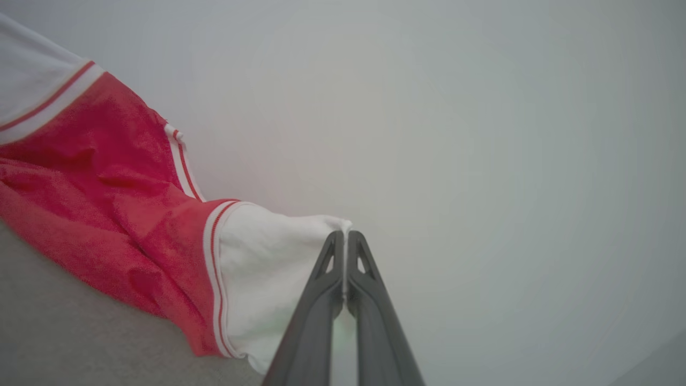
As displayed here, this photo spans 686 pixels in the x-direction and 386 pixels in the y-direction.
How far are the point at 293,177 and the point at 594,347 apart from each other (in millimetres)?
319

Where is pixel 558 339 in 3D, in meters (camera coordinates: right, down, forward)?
(0.195, 0.132, 0.234)

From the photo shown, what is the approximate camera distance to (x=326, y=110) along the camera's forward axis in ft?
0.826

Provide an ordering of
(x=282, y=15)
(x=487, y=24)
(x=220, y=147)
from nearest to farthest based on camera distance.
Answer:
(x=487, y=24) → (x=282, y=15) → (x=220, y=147)

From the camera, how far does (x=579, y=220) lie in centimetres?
20.8

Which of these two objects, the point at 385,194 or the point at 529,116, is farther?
the point at 385,194

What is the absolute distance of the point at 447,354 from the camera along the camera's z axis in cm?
27.0

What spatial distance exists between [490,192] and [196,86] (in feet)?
1.034

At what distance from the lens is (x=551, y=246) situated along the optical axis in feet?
0.719

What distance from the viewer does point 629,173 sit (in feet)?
0.625

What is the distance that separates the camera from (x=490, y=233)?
0.232 m

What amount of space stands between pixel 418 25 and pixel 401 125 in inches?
3.13

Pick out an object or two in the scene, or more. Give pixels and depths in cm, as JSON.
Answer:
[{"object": "garment", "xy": [107, 215], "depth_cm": 18.8}]

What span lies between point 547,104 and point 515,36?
5.9 centimetres

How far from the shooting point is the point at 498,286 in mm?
240

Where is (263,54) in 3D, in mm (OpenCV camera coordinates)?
(-76, -134, 257)

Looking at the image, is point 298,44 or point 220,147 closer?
point 298,44

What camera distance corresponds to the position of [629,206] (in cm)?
19.5
